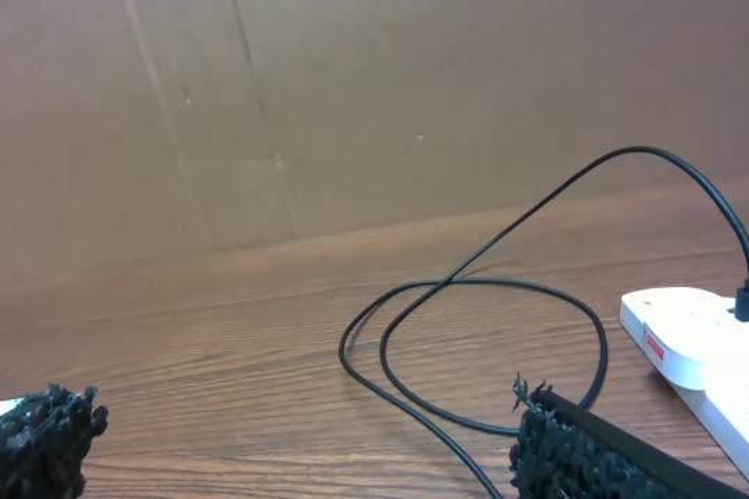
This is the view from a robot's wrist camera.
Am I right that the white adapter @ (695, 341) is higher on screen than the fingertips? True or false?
True.
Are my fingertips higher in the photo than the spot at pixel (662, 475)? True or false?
True.
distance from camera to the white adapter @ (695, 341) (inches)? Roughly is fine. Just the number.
10
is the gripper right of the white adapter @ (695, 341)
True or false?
False.
